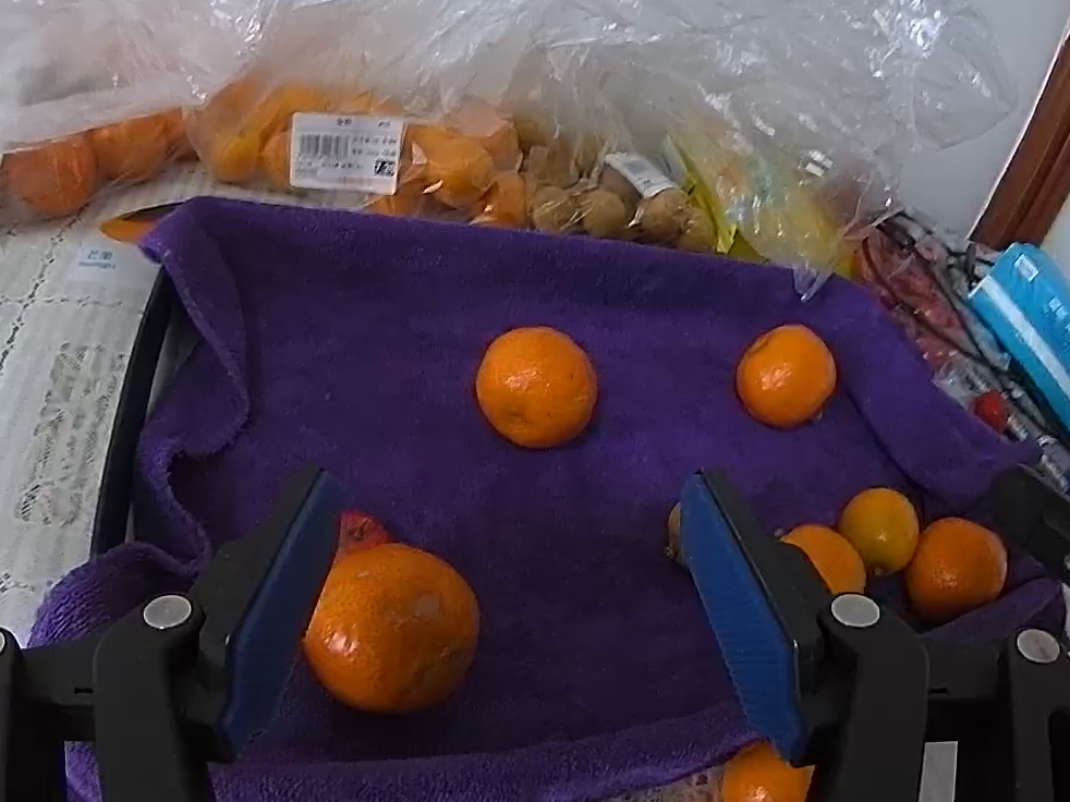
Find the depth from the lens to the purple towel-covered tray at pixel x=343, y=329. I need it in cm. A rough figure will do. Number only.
25

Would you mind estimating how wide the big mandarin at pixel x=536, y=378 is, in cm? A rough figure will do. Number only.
4

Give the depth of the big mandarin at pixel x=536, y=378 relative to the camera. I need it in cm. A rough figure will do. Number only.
22

